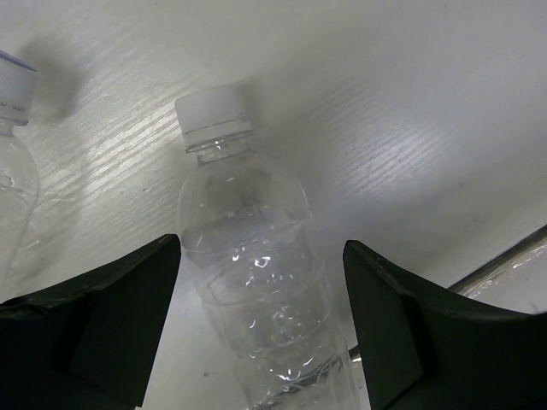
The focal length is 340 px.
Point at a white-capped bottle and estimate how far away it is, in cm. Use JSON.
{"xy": [253, 260], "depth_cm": 18.9}
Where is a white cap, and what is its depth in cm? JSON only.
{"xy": [18, 76], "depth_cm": 13.0}
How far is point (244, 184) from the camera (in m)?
0.180
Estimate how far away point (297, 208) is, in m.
0.191
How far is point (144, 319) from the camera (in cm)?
11.2
